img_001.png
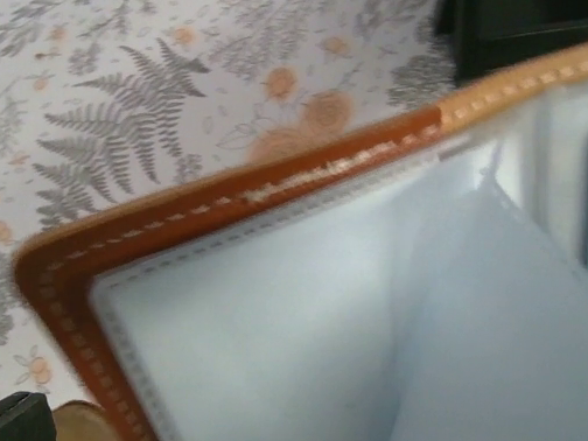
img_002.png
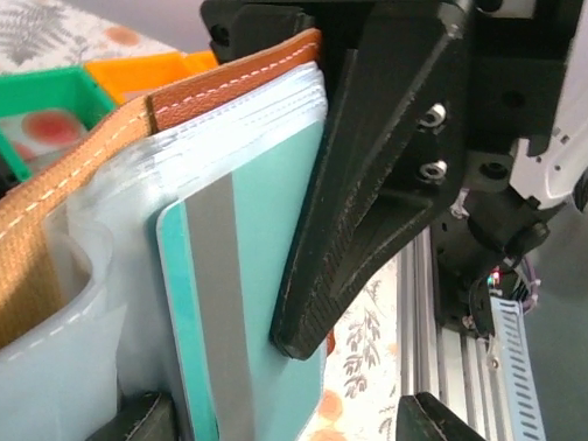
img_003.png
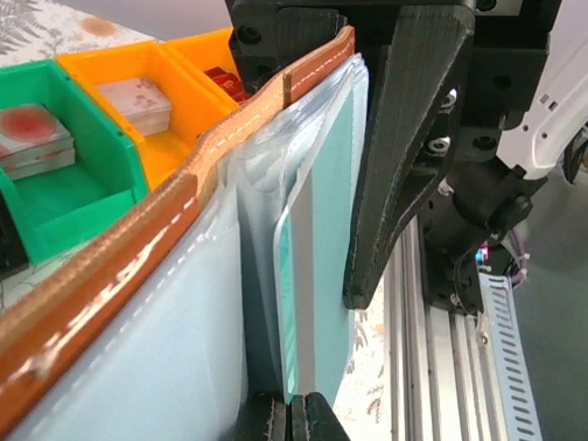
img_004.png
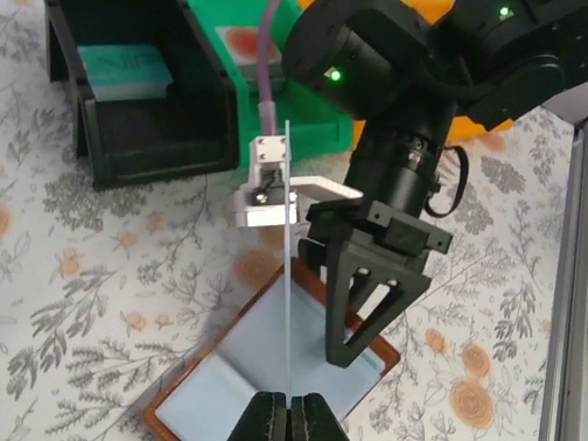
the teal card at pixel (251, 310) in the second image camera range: 100 millimetres
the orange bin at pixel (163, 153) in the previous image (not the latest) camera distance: 567 millimetres
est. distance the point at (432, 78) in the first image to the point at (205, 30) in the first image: 159 millimetres
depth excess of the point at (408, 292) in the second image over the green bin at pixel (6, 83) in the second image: 115 millimetres
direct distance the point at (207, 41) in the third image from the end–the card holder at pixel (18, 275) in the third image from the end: 796 millimetres
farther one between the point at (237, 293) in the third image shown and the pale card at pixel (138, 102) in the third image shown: the pale card at pixel (138, 102) in the third image shown
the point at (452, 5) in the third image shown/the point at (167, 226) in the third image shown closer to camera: the point at (167, 226) in the third image shown
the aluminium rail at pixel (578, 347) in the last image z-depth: 481 millimetres
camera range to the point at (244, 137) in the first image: 329 millimetres
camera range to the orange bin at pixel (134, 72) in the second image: 554 millimetres
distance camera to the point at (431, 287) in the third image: 558 millimetres
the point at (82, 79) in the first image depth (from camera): 355 millimetres
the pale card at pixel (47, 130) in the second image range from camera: 484 millimetres
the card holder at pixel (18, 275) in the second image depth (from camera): 64 millimetres
